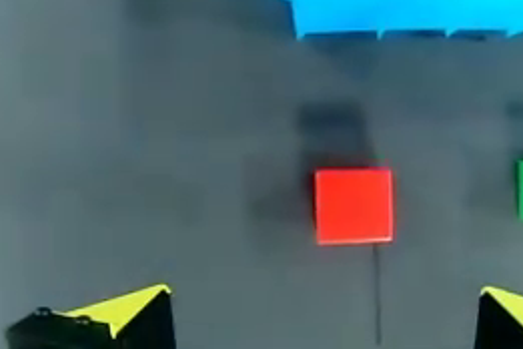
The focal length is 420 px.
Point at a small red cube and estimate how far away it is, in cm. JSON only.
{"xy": [351, 195], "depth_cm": 16.4}
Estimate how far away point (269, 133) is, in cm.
19.2
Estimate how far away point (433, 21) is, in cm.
17.3
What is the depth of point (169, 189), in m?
0.189
